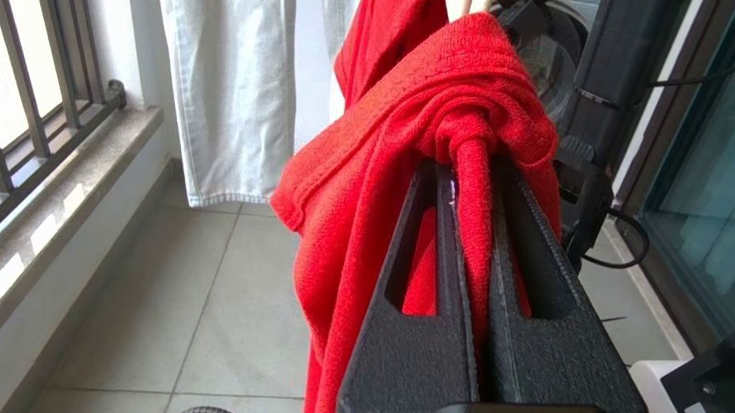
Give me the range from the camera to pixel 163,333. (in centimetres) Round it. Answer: Pixel 163,333 sits about 132 cm away.
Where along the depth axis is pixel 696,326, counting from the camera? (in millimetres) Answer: The depth is 1362 mm.
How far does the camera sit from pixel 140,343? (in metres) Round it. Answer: Somewhere near 1.29 m.
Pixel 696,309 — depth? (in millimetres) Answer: I'd say 1395 mm.
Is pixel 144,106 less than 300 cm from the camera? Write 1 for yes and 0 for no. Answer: 1
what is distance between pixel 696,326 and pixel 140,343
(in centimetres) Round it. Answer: About 146 cm apart.
